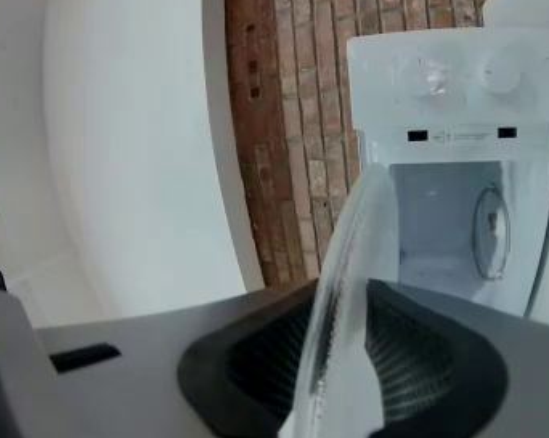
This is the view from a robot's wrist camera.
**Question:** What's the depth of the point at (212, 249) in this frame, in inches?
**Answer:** Approximately 31.7in

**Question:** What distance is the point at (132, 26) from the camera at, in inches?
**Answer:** Approximately 25.0in

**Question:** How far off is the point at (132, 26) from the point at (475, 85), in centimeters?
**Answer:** Approximately 97.3cm

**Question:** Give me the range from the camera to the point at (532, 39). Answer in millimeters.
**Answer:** Approximately 102mm

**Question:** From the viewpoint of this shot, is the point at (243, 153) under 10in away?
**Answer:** No

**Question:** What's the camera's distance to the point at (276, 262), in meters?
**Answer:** Approximately 0.887m

